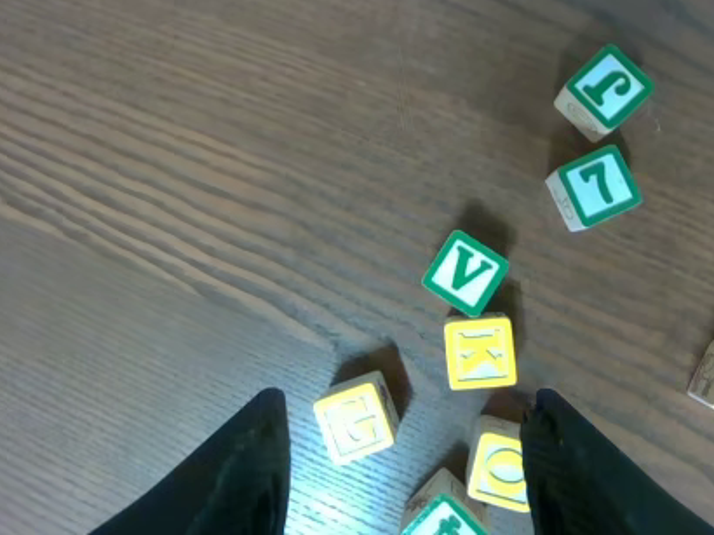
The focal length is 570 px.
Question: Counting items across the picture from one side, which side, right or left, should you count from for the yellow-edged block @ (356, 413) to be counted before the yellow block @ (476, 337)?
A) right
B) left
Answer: B)

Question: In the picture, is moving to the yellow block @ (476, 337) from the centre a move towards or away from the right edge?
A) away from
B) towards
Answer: B)

